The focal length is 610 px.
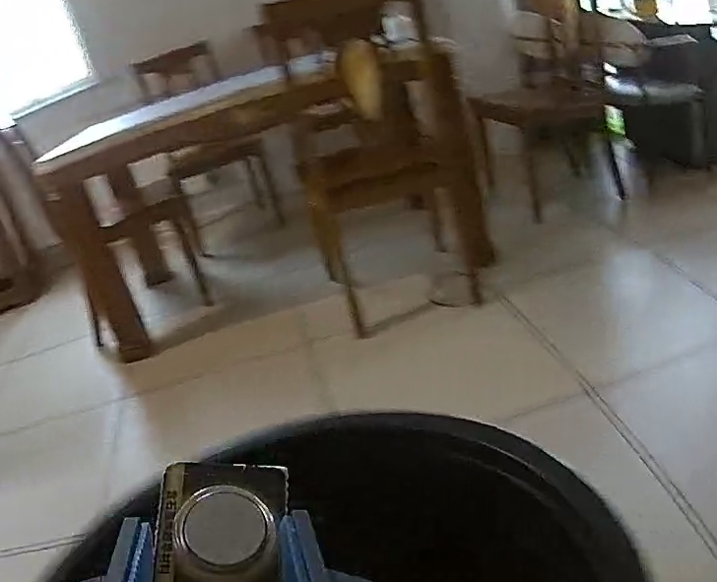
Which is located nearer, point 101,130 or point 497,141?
point 101,130

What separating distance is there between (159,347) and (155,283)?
22.64 inches

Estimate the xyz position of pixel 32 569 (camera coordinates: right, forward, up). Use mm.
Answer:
(-730, 1132, -630)

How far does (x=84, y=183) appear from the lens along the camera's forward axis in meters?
1.746

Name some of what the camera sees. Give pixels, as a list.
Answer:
- black bin [575,518]

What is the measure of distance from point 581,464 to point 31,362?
2.021 metres

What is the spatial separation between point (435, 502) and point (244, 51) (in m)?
3.157

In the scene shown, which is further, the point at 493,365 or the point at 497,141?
the point at 497,141

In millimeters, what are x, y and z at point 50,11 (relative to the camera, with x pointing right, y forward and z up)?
(-1559, 2784, 1616)

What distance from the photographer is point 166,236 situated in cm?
281.9

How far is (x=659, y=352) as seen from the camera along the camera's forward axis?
4.684 ft

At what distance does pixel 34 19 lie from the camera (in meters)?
2.776

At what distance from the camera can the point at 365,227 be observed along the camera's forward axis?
2506 mm

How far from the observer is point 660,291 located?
1.666 m

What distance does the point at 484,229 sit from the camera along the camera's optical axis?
1929 millimetres

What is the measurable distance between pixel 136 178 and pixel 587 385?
2.072 metres

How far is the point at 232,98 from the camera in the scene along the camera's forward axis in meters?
1.761

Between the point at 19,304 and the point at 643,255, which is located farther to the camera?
the point at 19,304
